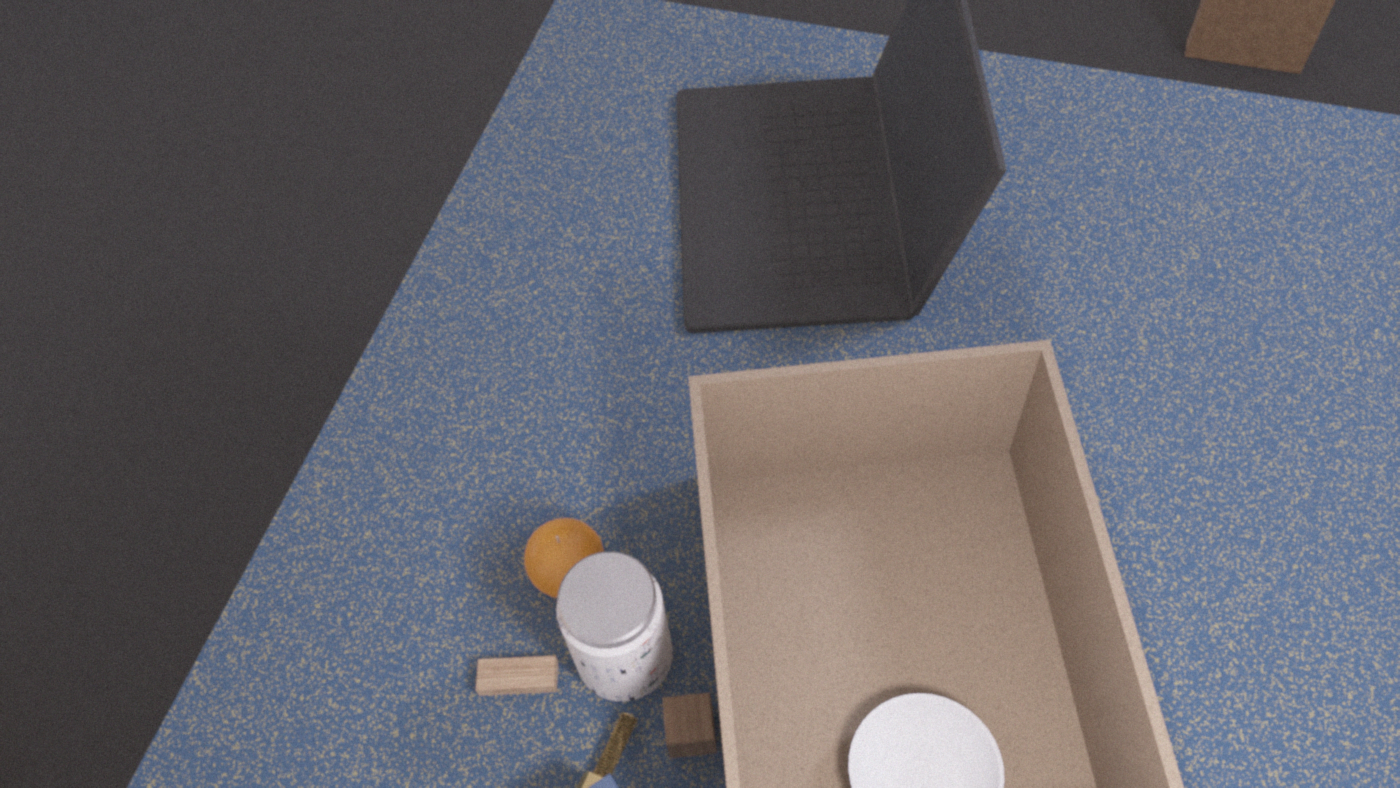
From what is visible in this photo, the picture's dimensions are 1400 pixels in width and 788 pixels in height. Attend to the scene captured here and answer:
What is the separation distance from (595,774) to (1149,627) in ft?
1.594

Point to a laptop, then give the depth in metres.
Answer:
(837,183), 1.298 metres

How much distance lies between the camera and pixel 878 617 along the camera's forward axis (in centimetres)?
103.5

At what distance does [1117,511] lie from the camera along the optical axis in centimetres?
108.0

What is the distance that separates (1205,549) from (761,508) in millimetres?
396

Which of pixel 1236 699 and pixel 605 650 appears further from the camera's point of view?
pixel 1236 699

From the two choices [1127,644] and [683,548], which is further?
[683,548]

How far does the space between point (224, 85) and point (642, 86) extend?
1.628 metres

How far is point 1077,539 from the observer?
0.931 m

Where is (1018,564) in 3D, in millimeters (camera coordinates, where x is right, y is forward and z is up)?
(283, 1054, -151)

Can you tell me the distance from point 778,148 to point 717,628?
0.650 meters

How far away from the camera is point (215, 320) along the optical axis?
7.543 feet

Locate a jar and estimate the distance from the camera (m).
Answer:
[615,625], 0.907 m

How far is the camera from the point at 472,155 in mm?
1370

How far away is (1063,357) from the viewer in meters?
1.173

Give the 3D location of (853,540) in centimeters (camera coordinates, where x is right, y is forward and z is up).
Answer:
(13.9, 107.6, -13.3)

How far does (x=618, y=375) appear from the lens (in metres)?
1.192

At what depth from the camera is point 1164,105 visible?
135.0 cm

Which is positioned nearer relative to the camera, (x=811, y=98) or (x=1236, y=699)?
(x=1236, y=699)
